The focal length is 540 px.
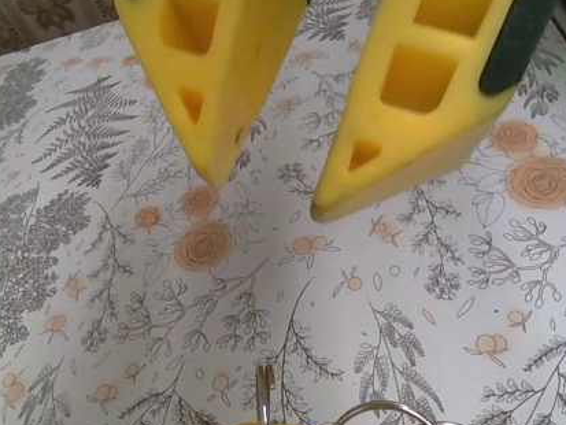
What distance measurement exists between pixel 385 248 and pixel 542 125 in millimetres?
127

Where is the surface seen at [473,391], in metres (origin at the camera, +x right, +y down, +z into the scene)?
(0.086, 0.081, 0.239)

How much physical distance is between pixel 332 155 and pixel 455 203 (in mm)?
234

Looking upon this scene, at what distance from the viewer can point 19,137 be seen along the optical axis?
488 mm

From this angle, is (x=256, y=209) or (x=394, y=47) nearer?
(x=394, y=47)

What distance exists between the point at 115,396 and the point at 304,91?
0.856 ft

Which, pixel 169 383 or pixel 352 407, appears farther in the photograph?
pixel 169 383

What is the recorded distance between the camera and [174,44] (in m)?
0.10

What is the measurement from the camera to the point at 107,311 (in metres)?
0.32

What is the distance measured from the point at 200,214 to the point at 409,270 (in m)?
0.14

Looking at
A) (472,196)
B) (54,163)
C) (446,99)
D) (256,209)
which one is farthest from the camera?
(54,163)

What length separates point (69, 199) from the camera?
1.336 feet

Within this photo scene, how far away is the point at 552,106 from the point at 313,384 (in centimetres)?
23.0

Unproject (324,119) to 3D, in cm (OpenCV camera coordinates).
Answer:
(2.9, -6.5, 39.1)

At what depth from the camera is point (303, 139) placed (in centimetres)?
38.3

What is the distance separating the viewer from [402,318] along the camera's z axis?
0.27 m

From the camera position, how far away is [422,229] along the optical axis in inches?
12.05

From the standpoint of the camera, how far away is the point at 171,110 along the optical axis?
0.335ft

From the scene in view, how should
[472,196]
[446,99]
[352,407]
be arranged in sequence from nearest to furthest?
[446,99]
[352,407]
[472,196]

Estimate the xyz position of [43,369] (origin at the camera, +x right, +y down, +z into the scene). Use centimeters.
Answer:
(-14.4, 9.4, 30.6)

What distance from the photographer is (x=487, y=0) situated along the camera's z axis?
0.290 ft

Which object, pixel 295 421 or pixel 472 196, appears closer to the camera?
pixel 295 421

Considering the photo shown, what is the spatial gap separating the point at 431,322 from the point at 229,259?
12.5 cm
